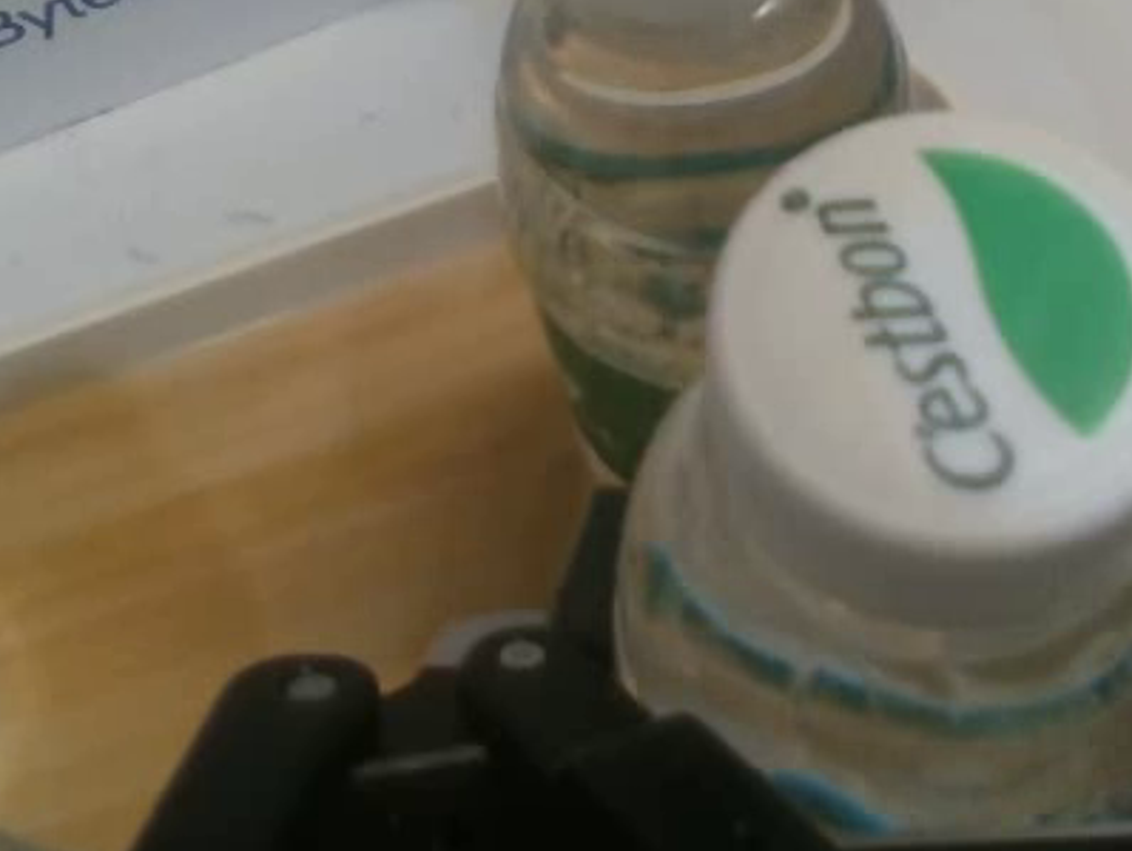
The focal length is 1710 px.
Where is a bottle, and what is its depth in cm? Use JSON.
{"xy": [701, 27], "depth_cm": 18.7}
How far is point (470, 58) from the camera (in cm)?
40.2
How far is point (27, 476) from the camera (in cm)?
36.0
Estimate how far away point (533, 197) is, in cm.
22.1
